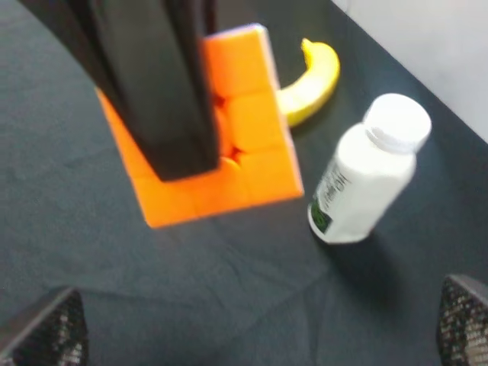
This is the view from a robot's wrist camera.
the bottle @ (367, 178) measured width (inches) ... 2.2
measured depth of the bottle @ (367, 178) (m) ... 0.331
